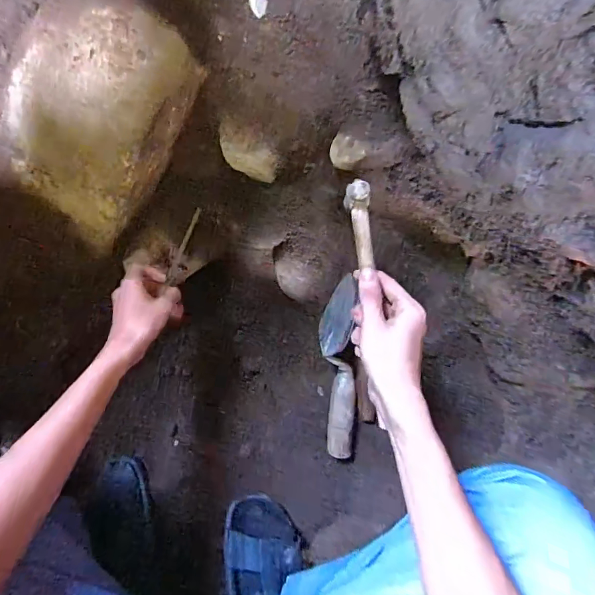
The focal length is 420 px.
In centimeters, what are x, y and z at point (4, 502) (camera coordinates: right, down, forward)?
(-23.5, 16.2, 32.3)

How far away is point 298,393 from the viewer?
27.39 inches

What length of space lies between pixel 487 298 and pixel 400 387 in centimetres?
21.7

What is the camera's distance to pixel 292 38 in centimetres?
52.2

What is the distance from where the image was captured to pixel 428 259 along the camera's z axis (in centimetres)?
63.2

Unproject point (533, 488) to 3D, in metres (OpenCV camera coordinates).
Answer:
(0.207, 0.168, 0.445)

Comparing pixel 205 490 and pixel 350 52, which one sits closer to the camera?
pixel 350 52

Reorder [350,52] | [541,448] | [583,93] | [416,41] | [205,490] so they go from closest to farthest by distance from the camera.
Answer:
[583,93] → [416,41] → [350,52] → [541,448] → [205,490]

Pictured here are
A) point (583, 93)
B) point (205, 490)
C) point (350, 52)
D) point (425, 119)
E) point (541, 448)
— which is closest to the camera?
point (583, 93)

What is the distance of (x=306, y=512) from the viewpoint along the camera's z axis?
27.09 inches

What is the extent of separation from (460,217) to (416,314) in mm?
175

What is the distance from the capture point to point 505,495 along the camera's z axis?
1.479 feet

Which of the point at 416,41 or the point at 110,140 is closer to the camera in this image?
the point at 416,41

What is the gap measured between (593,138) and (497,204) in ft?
0.365

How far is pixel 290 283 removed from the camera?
685 millimetres

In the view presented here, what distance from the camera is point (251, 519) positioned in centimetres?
65.5

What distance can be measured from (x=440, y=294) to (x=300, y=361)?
0.237 metres

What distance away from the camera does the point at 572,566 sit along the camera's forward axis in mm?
428

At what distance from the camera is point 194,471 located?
670mm

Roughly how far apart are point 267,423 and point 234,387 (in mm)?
77

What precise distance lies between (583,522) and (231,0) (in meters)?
0.680

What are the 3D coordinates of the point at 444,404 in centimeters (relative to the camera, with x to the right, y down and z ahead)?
(20.3, 14.8, 67.4)

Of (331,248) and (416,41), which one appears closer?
(416,41)
